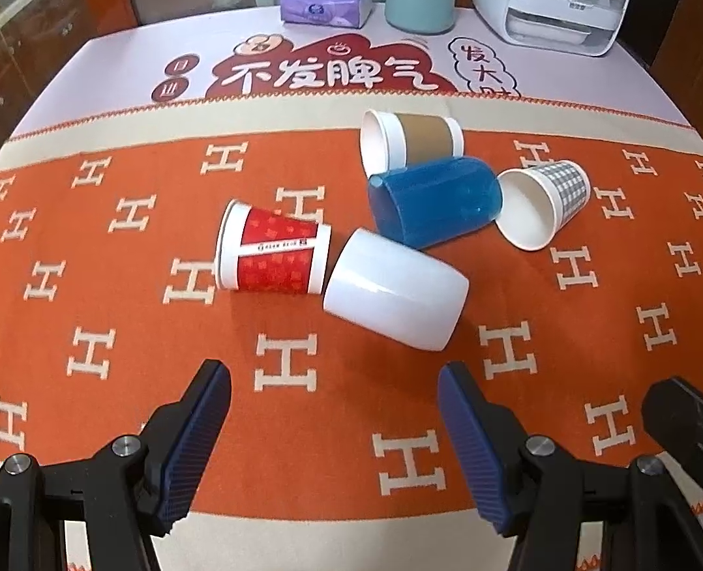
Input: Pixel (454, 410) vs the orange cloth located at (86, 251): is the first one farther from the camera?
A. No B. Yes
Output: A. No
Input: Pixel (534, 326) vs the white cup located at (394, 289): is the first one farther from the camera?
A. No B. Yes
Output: B. Yes
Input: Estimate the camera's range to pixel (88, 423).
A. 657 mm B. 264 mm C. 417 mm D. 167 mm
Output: B. 264 mm
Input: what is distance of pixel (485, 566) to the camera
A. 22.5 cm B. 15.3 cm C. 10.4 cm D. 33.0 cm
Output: A. 22.5 cm
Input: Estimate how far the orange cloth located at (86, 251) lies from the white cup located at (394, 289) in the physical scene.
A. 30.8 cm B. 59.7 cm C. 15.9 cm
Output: A. 30.8 cm
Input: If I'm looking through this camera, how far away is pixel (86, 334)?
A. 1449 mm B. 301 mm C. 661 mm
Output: B. 301 mm
